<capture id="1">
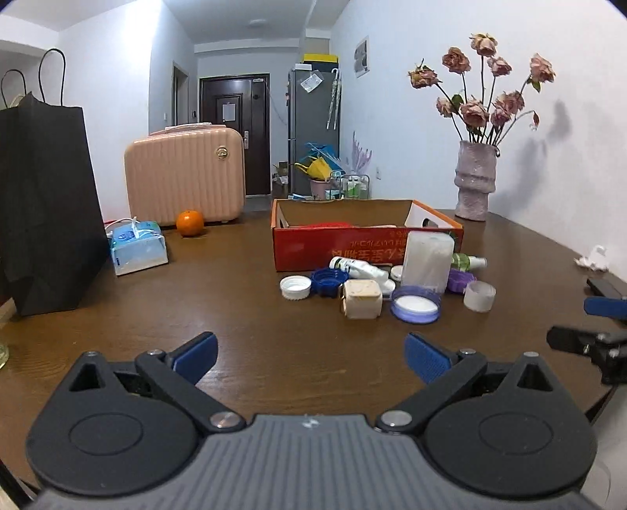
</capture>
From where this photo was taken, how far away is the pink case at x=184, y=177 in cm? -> 61.7 centimeters
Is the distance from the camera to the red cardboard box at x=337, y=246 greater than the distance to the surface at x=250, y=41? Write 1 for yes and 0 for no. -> 0
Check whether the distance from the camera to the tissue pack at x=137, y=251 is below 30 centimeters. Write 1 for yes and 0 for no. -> 0
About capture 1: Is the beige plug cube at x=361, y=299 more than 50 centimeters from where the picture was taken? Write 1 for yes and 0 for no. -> 0
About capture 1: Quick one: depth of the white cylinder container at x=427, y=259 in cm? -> 35.8 centimeters
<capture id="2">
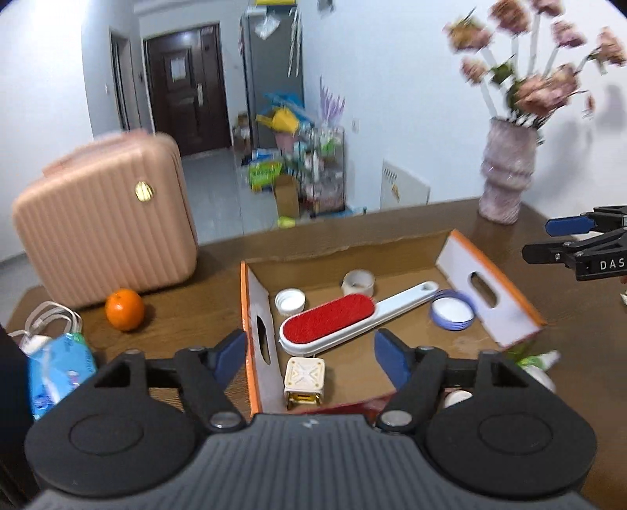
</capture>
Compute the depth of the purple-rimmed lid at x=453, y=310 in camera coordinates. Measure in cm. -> 36.6 centimeters
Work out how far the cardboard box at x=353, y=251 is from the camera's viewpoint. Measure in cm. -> 40.7 centimeters
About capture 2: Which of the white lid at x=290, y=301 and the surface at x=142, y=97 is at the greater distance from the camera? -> the surface at x=142, y=97
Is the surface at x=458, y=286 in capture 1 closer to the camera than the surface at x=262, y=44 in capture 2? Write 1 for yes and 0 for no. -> 1
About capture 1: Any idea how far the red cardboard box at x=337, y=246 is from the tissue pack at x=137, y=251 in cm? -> 33.3 centimeters
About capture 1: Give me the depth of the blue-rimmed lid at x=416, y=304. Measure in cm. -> 35.1 centimeters
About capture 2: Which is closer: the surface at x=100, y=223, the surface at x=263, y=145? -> the surface at x=100, y=223
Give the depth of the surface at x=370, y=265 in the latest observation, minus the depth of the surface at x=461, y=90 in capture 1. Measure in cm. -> -56.3 centimeters
